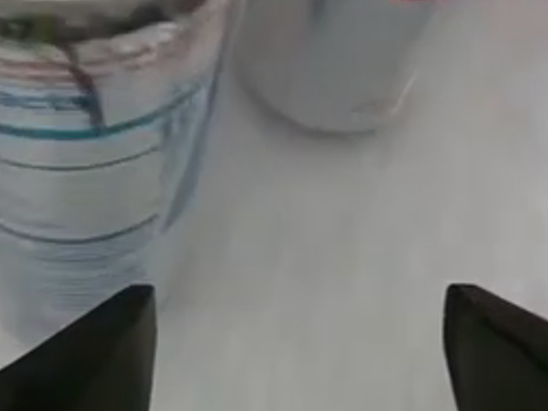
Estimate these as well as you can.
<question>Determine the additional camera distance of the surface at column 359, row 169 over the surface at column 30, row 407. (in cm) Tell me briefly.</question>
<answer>Looks like 17.0cm.</answer>
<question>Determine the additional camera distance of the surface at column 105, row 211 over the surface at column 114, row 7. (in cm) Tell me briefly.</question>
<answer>Looks like 3.8cm.</answer>
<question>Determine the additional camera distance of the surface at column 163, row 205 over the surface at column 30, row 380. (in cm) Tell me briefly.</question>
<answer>Looks like 5.6cm.</answer>
